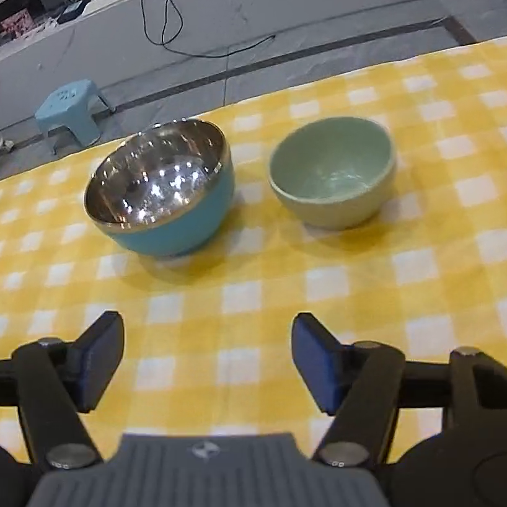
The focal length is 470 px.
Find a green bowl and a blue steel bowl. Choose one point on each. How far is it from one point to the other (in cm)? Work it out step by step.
Green bowl: at (331, 172), depth ≈ 36.2 cm
Blue steel bowl: at (159, 194), depth ≈ 38.4 cm
Gap across the image ≈ 14.0 cm
Depth gap = 38.4 − 36.2 = 2.2 cm
Straight-line distance = √(gap across the image² + depth gap²) = √(14.0² + 2.2²) = 14.2 cm
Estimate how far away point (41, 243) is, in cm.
46.8
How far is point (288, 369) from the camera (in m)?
0.28
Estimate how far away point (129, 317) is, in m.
0.36
